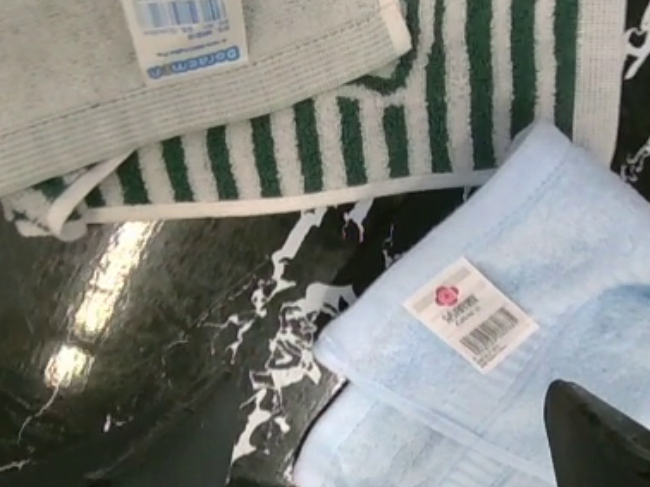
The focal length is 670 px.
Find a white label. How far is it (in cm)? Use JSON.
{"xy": [184, 14], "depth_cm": 20.3}
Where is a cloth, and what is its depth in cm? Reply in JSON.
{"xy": [429, 451], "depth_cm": 28.7}
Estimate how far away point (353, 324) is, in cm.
24.7
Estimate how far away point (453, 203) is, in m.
0.261
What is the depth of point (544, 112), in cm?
24.9
